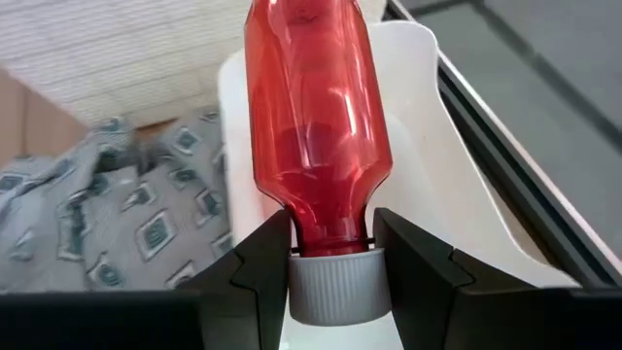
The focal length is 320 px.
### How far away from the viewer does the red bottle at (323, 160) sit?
Approximately 89 mm.

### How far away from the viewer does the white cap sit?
Approximately 80 mm.

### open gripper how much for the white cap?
Just about 18 mm.

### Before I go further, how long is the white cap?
Best guess, 27 mm.

